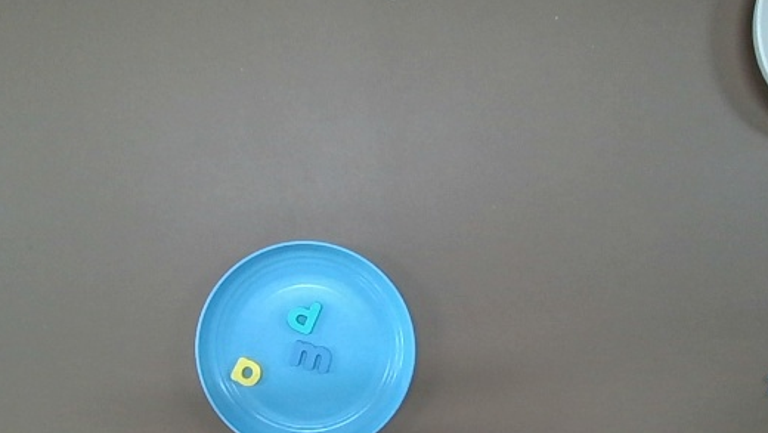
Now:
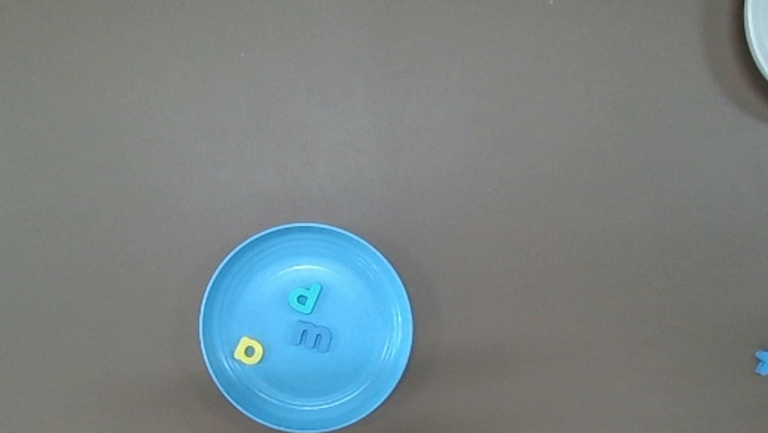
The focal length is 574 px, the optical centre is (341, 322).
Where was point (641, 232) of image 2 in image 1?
[650, 251]
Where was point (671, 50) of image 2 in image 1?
[678, 67]
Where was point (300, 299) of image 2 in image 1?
[299, 318]
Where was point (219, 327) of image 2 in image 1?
[215, 347]
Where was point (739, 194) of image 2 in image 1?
[749, 212]
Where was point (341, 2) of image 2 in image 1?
[343, 17]
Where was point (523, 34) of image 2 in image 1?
[528, 50]
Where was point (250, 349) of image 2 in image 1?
[247, 370]
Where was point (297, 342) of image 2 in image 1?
[296, 363]
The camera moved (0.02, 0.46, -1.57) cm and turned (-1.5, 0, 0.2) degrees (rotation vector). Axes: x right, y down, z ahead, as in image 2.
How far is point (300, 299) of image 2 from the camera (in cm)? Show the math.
In image 1: (299, 318)
Lens distortion: small
Without the rotation = (299, 318) rotated by (1.5, 0, -0.2) degrees = (299, 303)
Disparity in y = 303 − 299 = 4 px, too small to triangulate
Estimated depth ≈ 54.5 cm
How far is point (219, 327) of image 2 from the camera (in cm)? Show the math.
In image 1: (215, 347)
Lens distortion: small
Without the rotation = (215, 347) rotated by (1.5, 0, -0.2) degrees = (215, 332)
Disparity in y = 332 − 327 = 5 px, too small to triangulate
Estimated depth ≈ 54.0 cm
